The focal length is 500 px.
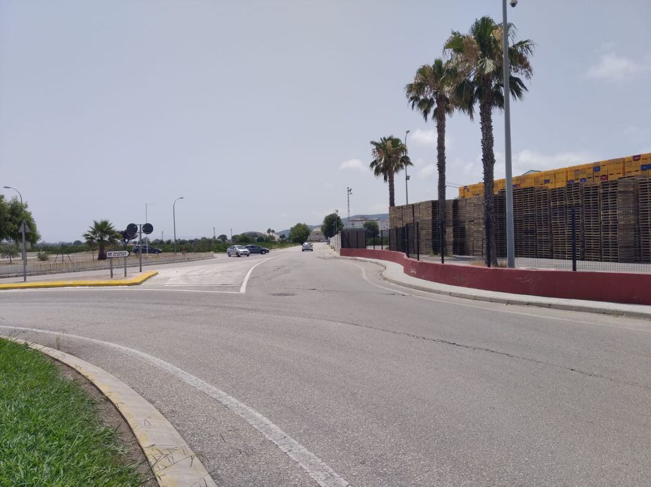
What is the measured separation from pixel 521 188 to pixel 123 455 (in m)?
28.6

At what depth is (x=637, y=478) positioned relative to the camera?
3646mm

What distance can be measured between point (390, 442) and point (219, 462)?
1.45 m

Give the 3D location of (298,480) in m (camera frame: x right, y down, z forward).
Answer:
(-0.20, 1.75, 3.71)

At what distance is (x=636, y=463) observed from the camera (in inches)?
153

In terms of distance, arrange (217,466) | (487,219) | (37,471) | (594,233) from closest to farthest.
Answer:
(37,471) < (217,466) < (487,219) < (594,233)

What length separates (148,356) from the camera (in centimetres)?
784

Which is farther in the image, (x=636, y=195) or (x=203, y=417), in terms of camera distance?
(x=636, y=195)

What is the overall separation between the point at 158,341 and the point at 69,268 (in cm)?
3476

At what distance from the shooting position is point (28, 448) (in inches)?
145

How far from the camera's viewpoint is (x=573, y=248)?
13.2 metres

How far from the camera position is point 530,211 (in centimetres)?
2780

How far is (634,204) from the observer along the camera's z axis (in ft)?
71.0

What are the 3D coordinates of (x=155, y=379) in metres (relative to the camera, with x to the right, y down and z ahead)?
(-2.22, 1.77, 6.55)

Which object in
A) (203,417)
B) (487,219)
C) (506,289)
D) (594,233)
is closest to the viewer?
(203,417)

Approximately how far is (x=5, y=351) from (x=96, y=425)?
358cm

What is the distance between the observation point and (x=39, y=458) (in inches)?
139

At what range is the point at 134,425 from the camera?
15.0 feet

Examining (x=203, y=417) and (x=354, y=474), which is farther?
(x=203, y=417)

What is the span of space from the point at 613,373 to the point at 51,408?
6.41m

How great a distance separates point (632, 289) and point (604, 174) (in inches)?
555

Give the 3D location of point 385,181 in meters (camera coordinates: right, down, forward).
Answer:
(6.11, -6.27, 51.09)

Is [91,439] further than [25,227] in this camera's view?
No
